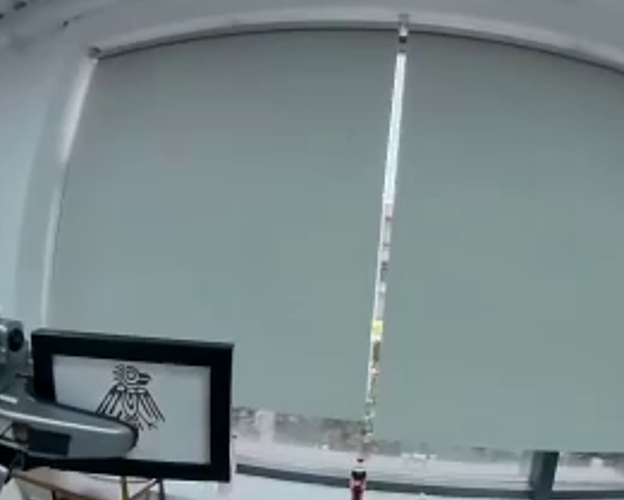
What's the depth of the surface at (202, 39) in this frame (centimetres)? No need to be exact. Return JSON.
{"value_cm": 190}
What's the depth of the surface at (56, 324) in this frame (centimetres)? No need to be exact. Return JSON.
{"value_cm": 180}
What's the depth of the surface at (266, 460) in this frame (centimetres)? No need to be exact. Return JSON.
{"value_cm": 158}
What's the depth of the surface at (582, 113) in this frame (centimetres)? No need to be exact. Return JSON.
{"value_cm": 143}
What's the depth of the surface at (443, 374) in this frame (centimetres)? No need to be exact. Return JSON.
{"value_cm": 133}
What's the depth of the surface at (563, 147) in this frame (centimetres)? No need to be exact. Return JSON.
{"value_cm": 141}
